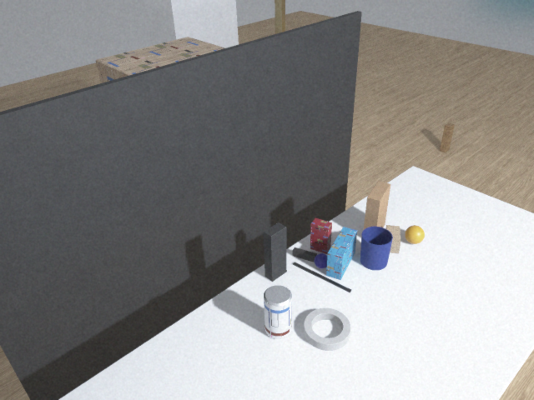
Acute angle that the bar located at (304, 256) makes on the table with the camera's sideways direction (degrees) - 26 degrees
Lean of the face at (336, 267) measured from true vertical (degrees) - 0 degrees
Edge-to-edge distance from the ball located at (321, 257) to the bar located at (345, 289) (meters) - 0.015m
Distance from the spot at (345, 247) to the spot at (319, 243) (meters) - 0.115m
